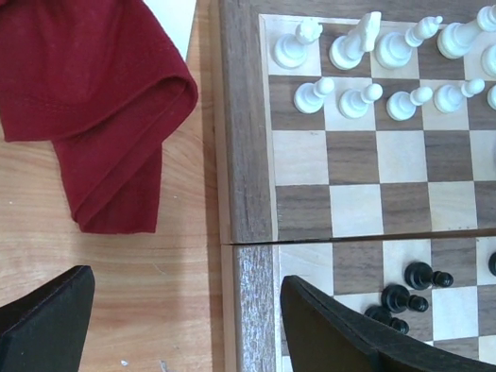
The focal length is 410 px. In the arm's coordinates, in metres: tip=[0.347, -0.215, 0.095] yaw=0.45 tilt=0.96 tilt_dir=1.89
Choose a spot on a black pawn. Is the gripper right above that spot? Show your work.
Black pawn: at (399, 299)
Spot straight below the gripper: (160, 274)
Error right in the image ≈ 0.124 m
Error up in the image ≈ -0.011 m
Image right, in the arm's axes = (cos(yaw), sin(yaw)) = (cos(0.45), sin(0.45)) = (0.900, 0.435)
Image up, in the arm's axes = (-sin(yaw), cos(yaw)) = (-0.435, 0.900)
Move = error right × image right + error up × image up = 0.124 × (0.900, 0.435) + (-0.011) × (-0.435, 0.900) = (0.116, 0.044) m
Goal = tip + move = (0.347, -0.215) + (0.116, 0.044) = (0.463, -0.171) m
Distance to move = √(0.116² + 0.044²) = 0.124 m
Lined up (within 0.02 m)? 0.124 ≥ 0.02, so no
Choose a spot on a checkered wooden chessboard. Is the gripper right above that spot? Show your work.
Checkered wooden chessboard: at (376, 175)
Spot straight below the gripper: (160, 274)
Error right in the image ≈ 0.115 m
Error up in the image ≈ 0.057 m
Image right, in the arm's axes = (cos(yaw), sin(yaw)) = (cos(0.45), sin(0.45)) = (0.900, 0.435)
Image up, in the arm's axes = (-sin(yaw), cos(yaw)) = (-0.435, 0.900)
Move = error right × image right + error up × image up = 0.115 × (0.900, 0.435) + 0.057 × (-0.435, 0.900) = (0.079, 0.101) m
Goal = tip + move = (0.347, -0.215) + (0.079, 0.101) = (0.426, -0.114) m
Distance to move = √(0.079² + 0.101²) = 0.128 m
Lined up (within 0.02 m)? 0.128 ≥ 0.02, so no
